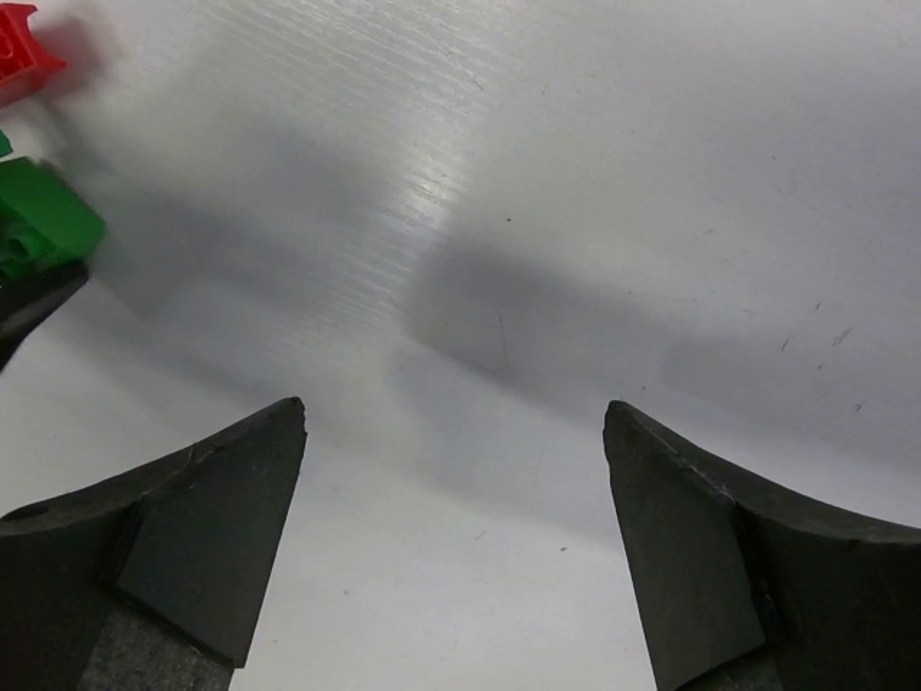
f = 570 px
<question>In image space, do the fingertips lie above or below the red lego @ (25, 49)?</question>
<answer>below</answer>
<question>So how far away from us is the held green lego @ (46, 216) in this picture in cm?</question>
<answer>17.2 cm</answer>
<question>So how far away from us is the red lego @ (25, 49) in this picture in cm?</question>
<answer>14.9 cm</answer>
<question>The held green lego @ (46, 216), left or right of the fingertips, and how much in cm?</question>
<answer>12.6 cm left</answer>
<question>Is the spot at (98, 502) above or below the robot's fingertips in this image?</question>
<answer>below</answer>
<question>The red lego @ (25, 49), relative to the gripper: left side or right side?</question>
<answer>left</answer>
